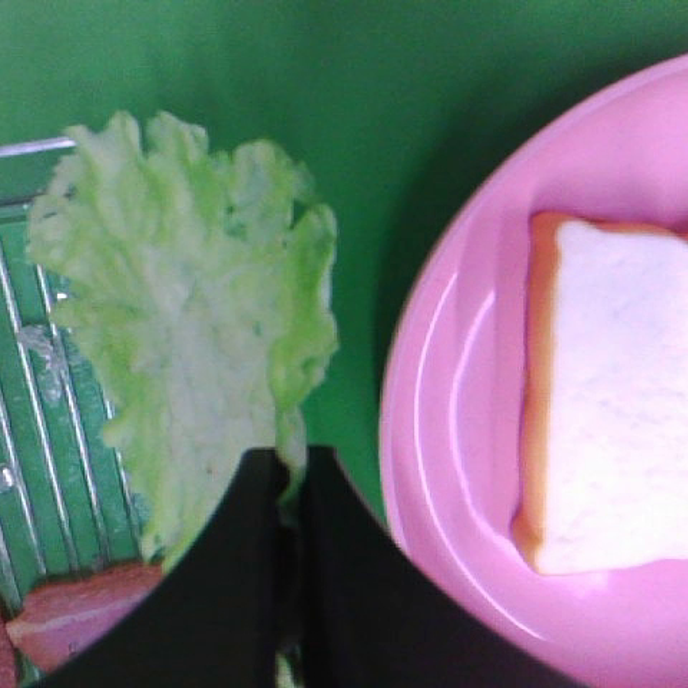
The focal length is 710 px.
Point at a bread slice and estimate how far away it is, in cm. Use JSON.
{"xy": [635, 407], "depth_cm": 20.1}
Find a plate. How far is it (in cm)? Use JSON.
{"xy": [648, 151], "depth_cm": 20.2}
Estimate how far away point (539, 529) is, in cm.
21.5
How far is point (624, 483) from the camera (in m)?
0.206
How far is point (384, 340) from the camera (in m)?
0.225
